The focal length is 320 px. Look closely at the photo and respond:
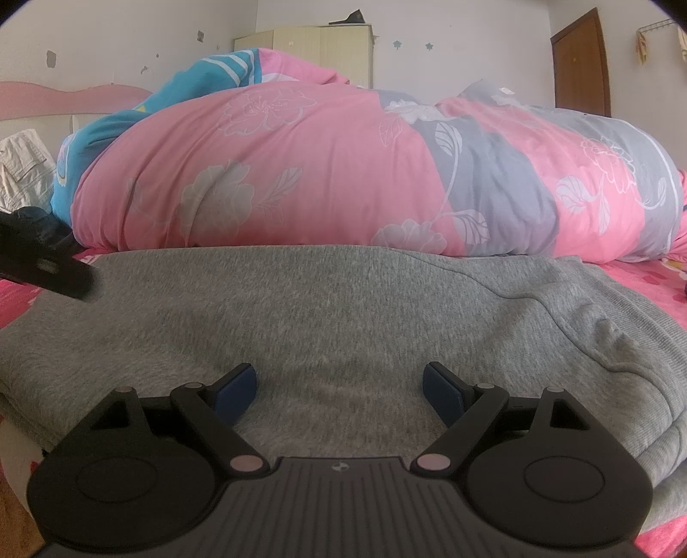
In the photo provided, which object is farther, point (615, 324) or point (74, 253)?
point (74, 253)

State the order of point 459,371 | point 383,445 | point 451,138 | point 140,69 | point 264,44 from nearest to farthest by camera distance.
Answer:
point 383,445, point 459,371, point 451,138, point 140,69, point 264,44

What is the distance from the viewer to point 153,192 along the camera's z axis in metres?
0.313

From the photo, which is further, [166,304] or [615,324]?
[166,304]

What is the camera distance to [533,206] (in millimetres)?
324

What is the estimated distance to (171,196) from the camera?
1.029 feet

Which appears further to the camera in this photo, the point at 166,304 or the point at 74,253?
the point at 74,253

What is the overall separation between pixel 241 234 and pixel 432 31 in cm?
268.1

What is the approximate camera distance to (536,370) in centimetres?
12.9

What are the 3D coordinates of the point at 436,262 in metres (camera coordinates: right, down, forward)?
(0.069, -0.024, 0.225)

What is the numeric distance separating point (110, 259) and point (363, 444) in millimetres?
285

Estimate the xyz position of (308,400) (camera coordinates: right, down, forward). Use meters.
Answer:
(-0.015, 0.047, 0.139)

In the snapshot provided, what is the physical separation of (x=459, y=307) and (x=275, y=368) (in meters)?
0.114

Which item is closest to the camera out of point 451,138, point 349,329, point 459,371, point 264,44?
point 459,371

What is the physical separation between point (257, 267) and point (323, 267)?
0.163ft

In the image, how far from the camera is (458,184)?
33.1cm

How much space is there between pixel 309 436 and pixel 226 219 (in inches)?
10.58

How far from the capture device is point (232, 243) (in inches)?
13.22

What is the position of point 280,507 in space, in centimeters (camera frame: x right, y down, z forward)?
(-1.0, 3.6, 4.5)

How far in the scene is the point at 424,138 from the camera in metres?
0.332

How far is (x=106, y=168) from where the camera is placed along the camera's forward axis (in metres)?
0.301

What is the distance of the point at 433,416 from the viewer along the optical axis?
0.127 metres

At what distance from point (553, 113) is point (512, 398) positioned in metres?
0.633
